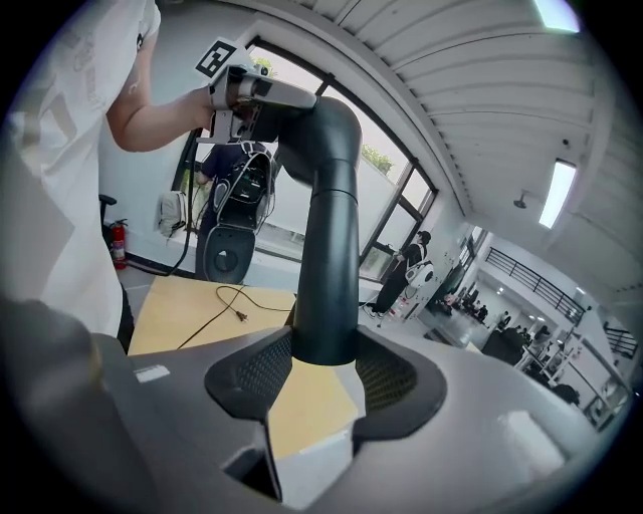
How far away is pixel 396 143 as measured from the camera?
1745mm

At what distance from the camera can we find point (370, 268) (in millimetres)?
2798

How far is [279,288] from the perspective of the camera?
178.6cm

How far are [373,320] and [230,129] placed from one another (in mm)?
2576

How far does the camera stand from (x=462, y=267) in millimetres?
2936

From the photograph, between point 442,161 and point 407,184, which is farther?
point 407,184

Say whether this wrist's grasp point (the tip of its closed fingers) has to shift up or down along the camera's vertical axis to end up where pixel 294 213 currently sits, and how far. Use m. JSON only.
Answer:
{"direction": "up", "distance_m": 0.545}

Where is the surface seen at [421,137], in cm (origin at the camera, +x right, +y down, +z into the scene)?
(128.9, -154.8, 149.3)

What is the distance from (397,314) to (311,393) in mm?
2449

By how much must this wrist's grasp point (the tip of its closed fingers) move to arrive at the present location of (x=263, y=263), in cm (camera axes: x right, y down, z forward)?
(-66.1, 4.9, 152.7)

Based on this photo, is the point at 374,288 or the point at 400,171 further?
the point at 374,288

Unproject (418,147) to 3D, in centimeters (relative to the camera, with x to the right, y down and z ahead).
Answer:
(131.2, -148.7, 163.7)

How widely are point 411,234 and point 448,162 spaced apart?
1.411 metres

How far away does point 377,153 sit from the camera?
1.766m

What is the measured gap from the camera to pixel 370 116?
4.831 ft

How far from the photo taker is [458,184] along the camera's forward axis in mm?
2005

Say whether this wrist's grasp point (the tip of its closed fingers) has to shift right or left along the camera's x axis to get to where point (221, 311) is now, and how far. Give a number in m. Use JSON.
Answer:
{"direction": "left", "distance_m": 0.348}

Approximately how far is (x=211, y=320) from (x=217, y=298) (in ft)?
0.357

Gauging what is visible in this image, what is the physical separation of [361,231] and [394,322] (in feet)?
5.673

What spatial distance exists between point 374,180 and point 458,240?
1.924 m

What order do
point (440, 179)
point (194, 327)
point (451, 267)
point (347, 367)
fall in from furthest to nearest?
point (451, 267), point (440, 179), point (347, 367), point (194, 327)

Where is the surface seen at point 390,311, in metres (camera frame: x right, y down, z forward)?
(1.155, 0.991, 2.412)

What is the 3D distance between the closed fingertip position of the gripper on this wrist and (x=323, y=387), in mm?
449

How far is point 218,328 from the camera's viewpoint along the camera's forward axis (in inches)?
15.47

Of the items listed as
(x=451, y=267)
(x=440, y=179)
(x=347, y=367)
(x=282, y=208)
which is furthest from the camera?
(x=451, y=267)

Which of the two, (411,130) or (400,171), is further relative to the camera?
(400,171)

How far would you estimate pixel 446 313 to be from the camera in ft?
11.459
